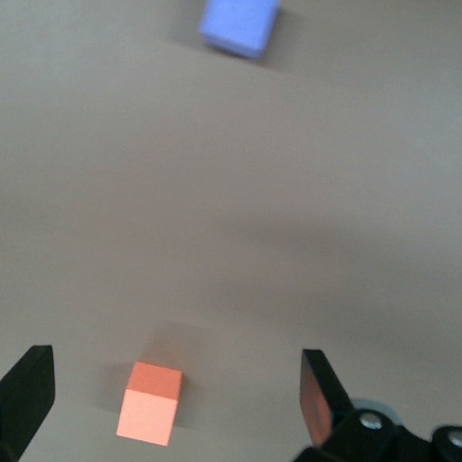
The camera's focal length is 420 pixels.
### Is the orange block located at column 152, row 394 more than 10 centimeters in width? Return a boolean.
false

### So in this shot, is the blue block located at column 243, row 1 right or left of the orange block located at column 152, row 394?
right

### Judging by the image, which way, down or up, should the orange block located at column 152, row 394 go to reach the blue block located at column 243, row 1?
up

